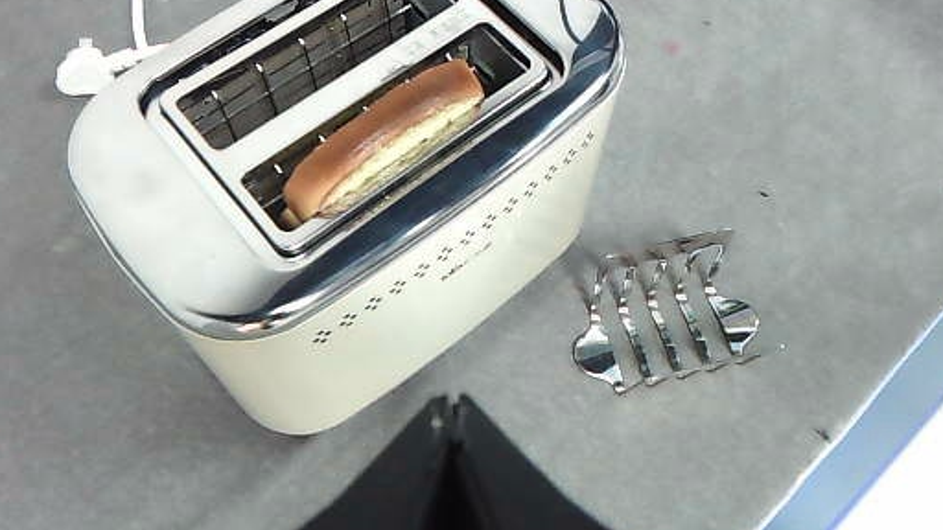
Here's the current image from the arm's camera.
With pixel x increasing to the right, is the toaster's x-coordinate minus the image centre's x positive or negative?
A: negative B: positive
Answer: A
To keep the toaster in the shot while discarding one half, right or left, which half goes?
A: right B: left
Answer: A
